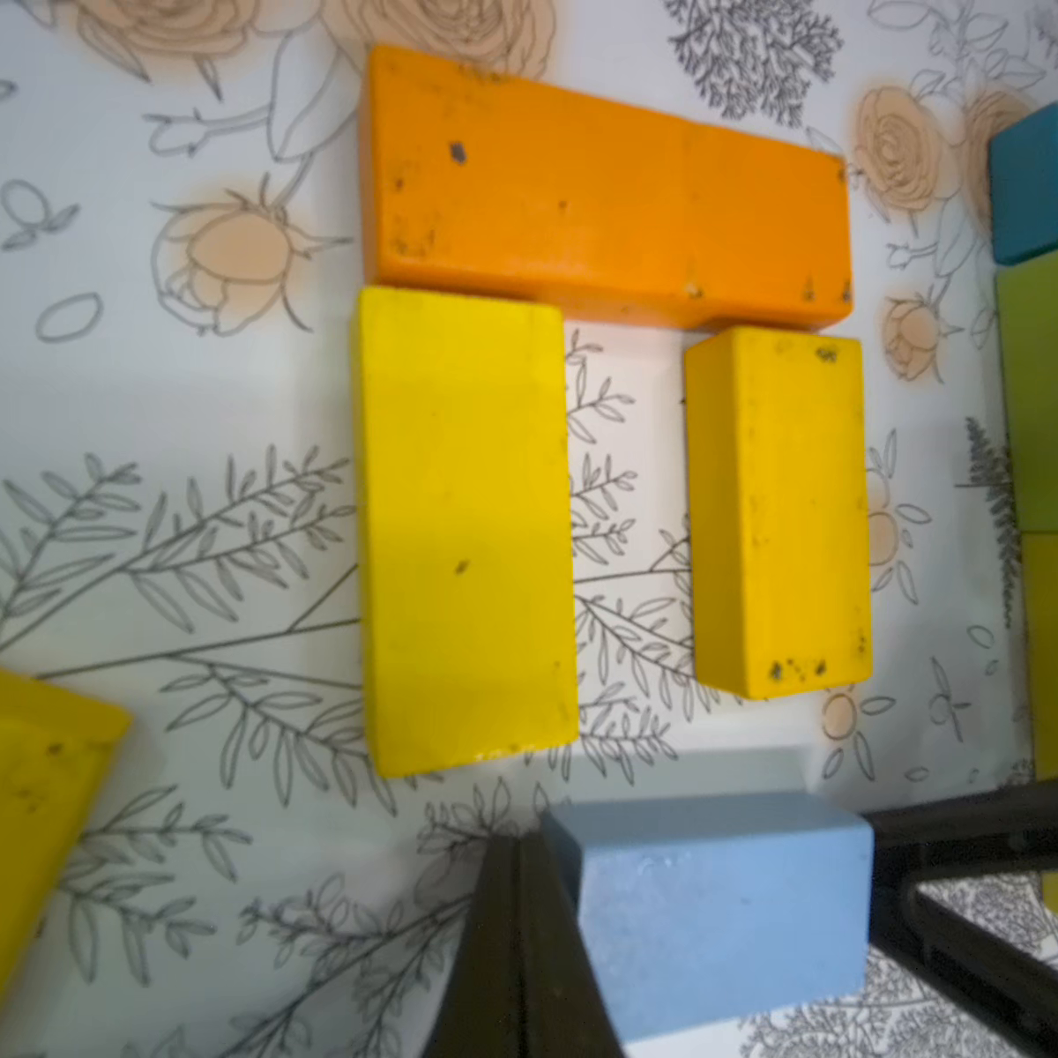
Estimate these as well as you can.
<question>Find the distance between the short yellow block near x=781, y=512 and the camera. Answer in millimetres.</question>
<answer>about 102 mm</answer>
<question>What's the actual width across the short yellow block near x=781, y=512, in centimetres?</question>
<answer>about 3 cm</answer>
